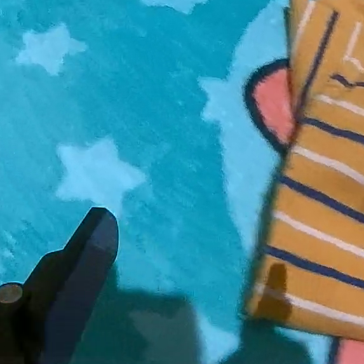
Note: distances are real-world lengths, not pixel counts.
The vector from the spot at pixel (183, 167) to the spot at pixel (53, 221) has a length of 88 mm.
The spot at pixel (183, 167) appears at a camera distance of 244 mm.
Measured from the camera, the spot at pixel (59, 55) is 272 mm away.
